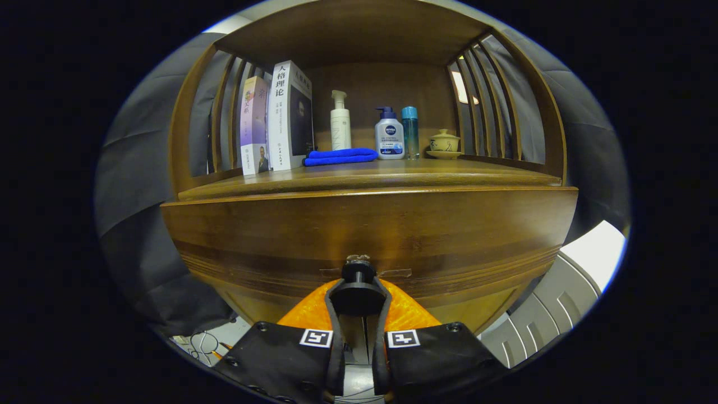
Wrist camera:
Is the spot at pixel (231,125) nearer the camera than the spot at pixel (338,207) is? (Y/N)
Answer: N
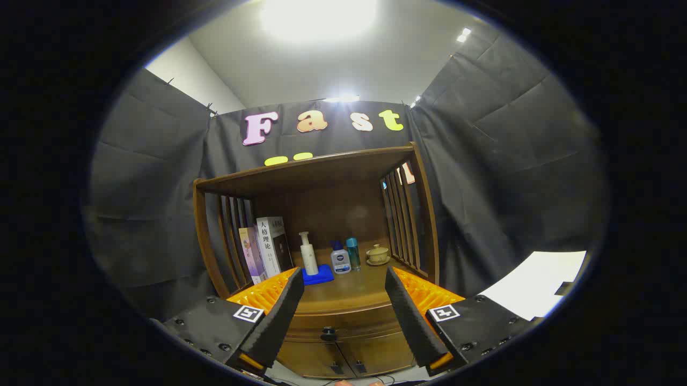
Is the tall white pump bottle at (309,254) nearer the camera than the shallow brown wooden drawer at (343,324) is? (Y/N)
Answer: N
